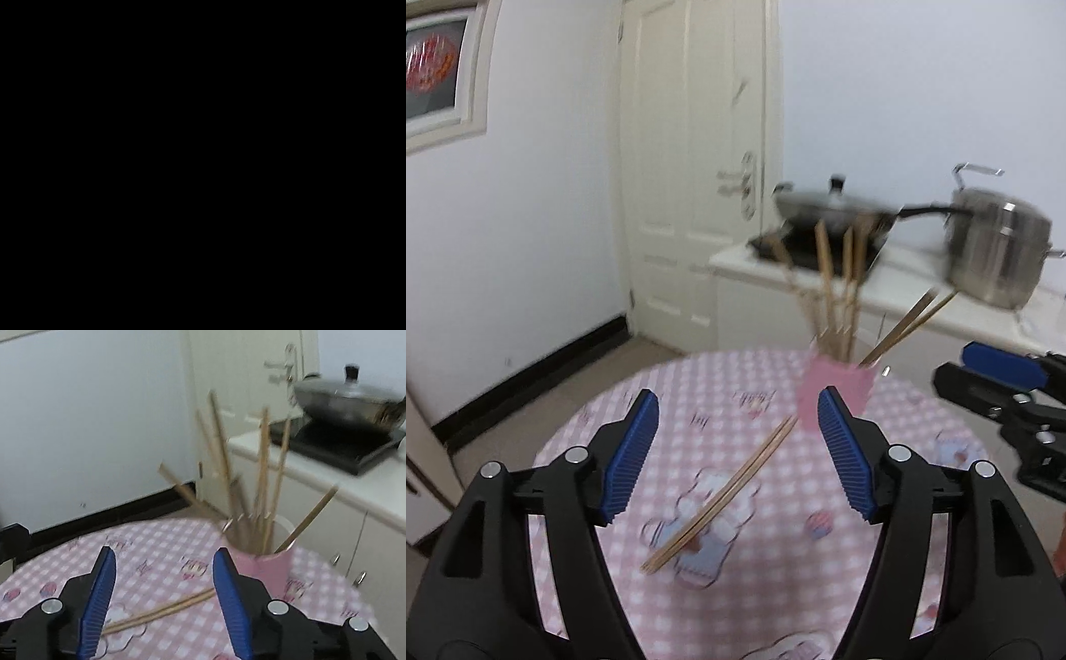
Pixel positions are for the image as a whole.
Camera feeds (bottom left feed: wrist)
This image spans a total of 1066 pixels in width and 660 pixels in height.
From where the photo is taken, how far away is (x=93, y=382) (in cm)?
139.2

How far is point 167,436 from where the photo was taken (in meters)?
1.77

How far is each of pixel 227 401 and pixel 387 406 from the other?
3.421 ft

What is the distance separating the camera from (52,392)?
50.65 inches

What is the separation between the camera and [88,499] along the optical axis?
1641 mm

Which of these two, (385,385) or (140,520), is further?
(140,520)

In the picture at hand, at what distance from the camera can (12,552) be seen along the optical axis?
12.5 centimetres

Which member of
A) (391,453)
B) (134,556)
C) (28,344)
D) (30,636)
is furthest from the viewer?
(28,344)

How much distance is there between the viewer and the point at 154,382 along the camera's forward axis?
1.58m

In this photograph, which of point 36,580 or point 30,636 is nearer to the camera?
point 30,636

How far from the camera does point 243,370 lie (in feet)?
4.03

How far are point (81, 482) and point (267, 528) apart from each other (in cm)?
149.6

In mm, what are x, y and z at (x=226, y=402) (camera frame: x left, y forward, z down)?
(-135, 1431, -485)

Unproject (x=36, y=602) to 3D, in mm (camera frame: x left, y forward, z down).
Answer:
(235, 331, 160)

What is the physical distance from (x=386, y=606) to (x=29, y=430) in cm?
165.8

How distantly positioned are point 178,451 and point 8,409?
1.11m

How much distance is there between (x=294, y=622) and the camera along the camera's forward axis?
0.08m
